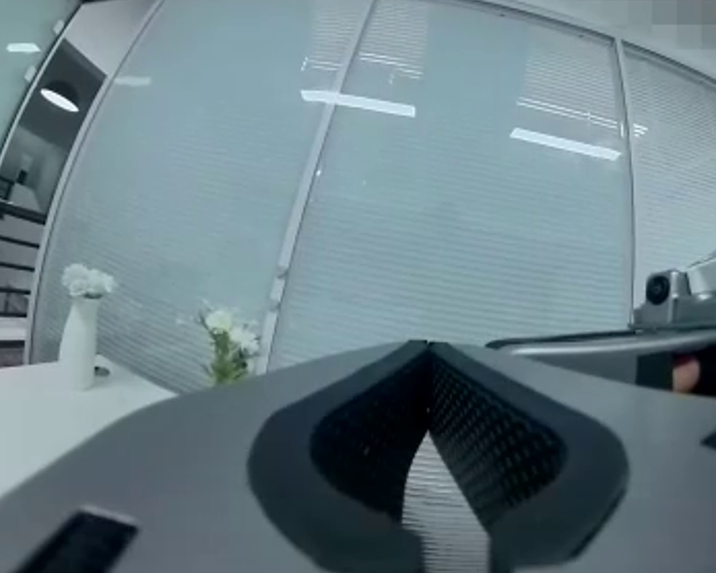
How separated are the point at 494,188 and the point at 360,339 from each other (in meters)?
0.600

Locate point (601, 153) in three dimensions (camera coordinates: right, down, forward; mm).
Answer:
(832, -422, 788)

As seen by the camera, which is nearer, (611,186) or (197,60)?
(611,186)

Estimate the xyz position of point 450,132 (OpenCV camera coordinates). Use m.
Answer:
(0.286, -0.483, 0.869)

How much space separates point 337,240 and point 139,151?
0.860 metres

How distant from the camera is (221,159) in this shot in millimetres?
977

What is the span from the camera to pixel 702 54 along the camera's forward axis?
64.4cm

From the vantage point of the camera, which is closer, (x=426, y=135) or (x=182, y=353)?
(x=426, y=135)

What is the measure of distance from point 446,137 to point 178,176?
92.5 centimetres

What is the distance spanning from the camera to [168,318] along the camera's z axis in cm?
98.8

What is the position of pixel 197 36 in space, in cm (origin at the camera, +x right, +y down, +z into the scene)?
(-75.7, -99.6, 102.1)

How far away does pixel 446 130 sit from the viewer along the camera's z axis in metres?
0.871

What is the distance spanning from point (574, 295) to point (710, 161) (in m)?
0.933

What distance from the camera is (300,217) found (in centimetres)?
92.8

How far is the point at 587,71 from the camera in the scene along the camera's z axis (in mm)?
786

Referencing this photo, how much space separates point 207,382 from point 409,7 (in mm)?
1520

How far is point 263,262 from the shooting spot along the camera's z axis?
3.108ft

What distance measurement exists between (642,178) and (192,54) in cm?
183.8

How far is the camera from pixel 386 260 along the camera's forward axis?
896 mm

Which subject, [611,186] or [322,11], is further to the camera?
[322,11]

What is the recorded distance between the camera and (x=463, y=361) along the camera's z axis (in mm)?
98
